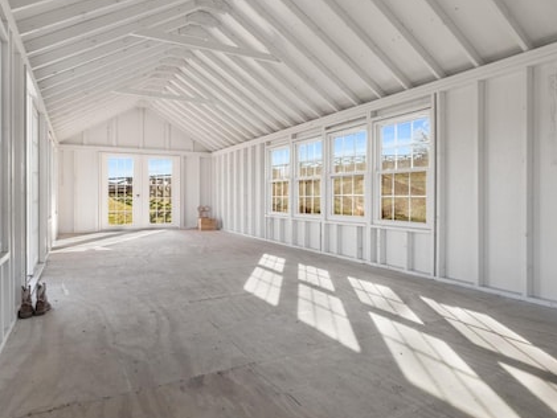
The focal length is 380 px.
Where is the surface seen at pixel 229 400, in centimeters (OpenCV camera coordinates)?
(-29, 113, 233)

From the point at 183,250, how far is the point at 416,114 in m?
5.44

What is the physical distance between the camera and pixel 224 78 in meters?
8.08

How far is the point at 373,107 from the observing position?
6.30m

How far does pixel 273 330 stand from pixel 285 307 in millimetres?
686

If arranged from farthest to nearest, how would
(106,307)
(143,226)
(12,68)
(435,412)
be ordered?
(143,226) → (106,307) → (12,68) → (435,412)

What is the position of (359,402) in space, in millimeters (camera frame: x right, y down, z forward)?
(472, 1124, 2267)

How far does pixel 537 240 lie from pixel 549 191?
1.85 ft

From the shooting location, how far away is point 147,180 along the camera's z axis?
13.1 meters

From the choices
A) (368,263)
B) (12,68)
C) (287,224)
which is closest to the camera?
(12,68)

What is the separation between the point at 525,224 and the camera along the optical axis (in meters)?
4.29

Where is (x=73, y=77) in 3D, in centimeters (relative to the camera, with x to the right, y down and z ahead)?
(-321, -208, 594)

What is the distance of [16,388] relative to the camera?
2475 mm

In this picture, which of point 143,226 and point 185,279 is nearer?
point 185,279

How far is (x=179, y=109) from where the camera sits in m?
11.4

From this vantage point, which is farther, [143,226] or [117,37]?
[143,226]

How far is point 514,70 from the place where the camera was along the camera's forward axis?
4.36 meters

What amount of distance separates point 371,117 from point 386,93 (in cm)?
49

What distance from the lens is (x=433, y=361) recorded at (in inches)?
110

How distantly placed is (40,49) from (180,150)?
9.34 meters

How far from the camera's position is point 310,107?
25.0ft

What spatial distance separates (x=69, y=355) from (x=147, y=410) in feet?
3.74
